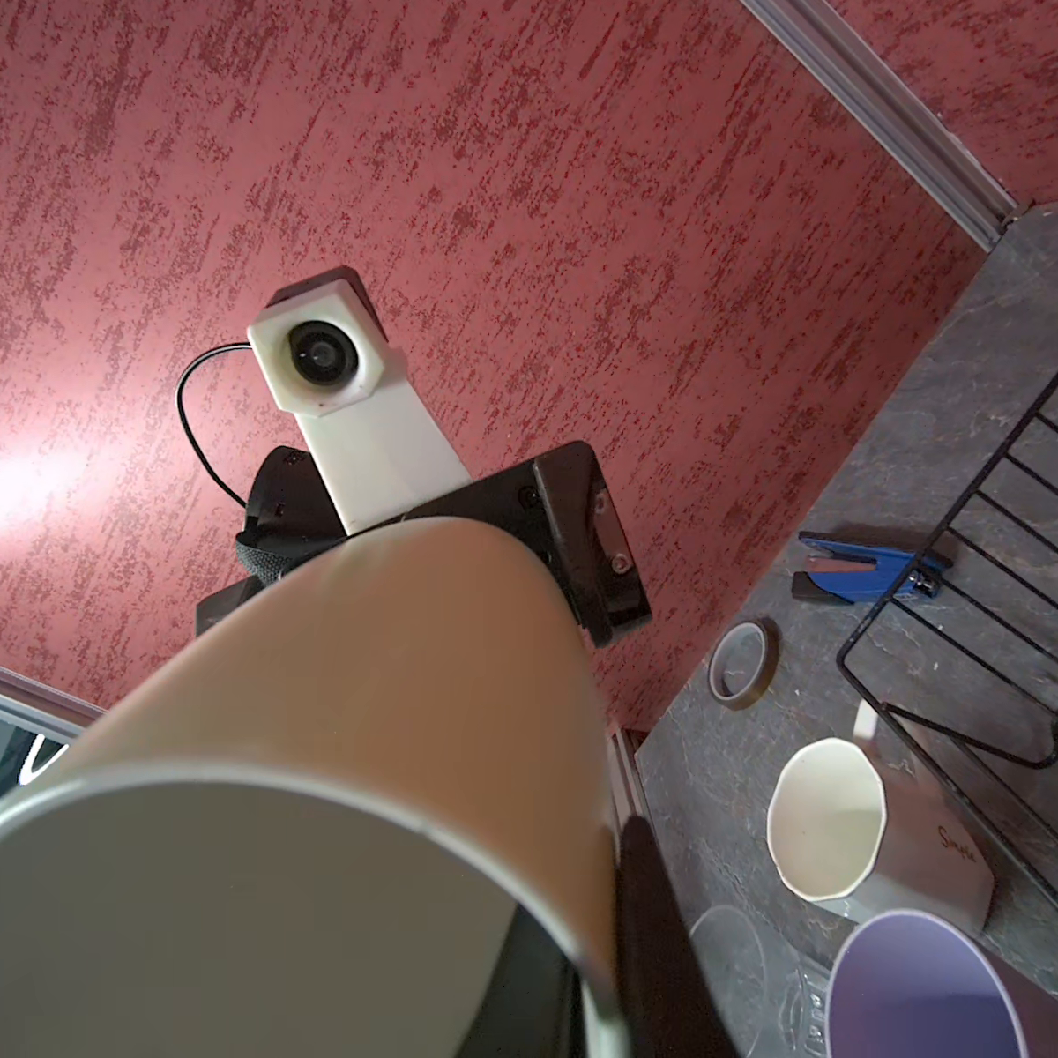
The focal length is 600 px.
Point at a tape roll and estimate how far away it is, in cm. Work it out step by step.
Pixel: (757, 629)
Opposite edges: (743, 622), (743, 709)
Apparent span = 709 − 622 = 87 px
Physical span ≈ 9.3 cm
Depth = focal length × physical span ÷ apparent span = 600 × 9.3 ÷ 87 = 64.1 cm
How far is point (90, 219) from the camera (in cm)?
57.0
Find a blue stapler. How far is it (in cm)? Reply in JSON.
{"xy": [852, 570], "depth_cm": 53.7}
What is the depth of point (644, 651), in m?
0.787
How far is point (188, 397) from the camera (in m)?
0.625
